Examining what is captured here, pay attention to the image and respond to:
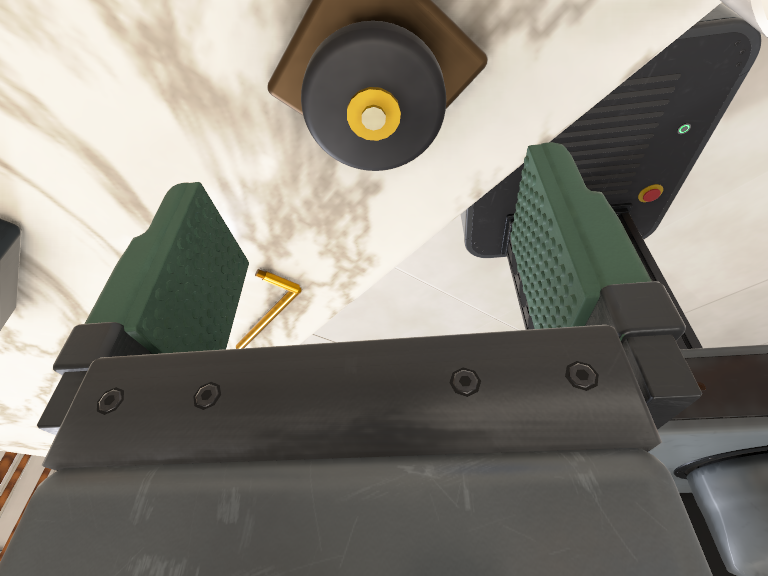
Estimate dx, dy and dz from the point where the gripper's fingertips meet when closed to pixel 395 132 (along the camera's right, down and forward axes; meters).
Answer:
(0.010, -0.042, 0.040)

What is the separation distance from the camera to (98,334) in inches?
3.35

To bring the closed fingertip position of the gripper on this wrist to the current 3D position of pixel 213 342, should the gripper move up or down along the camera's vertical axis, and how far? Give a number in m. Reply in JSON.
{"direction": "down", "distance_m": 0.041}

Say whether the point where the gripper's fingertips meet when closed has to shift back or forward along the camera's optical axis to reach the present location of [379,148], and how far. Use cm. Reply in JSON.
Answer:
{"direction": "forward", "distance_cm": 4.7}

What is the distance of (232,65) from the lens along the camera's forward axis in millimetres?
184

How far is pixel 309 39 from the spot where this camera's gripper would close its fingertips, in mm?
93

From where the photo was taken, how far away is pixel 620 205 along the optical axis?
34.60 inches

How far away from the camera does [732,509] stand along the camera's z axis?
377mm

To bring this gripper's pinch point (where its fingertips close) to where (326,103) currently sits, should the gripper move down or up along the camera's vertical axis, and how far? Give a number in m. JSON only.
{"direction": "up", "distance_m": 0.049}

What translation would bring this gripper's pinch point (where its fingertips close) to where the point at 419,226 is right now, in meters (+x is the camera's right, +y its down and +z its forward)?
(0.029, -0.017, 0.137)

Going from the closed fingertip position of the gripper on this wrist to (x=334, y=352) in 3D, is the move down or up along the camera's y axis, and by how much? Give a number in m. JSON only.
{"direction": "down", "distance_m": 0.036}

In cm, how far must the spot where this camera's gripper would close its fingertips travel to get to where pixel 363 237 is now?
14.6

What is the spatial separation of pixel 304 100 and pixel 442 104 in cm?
5.6

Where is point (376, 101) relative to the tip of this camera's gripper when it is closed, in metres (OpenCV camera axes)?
(0.002, -0.049, 0.028)

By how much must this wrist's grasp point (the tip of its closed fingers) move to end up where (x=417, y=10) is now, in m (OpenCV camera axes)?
(0.019, -0.087, 0.031)

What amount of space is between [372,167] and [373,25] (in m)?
0.056

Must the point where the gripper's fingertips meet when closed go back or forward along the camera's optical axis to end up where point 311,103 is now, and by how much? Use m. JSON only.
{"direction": "forward", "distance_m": 0.030}

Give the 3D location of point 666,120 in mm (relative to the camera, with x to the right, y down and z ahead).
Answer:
(518, -307, 725)

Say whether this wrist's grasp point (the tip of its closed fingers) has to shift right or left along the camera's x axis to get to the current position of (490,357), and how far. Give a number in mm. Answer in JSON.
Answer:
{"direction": "right", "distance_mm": 23}

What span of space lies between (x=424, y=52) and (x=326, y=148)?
0.184 feet
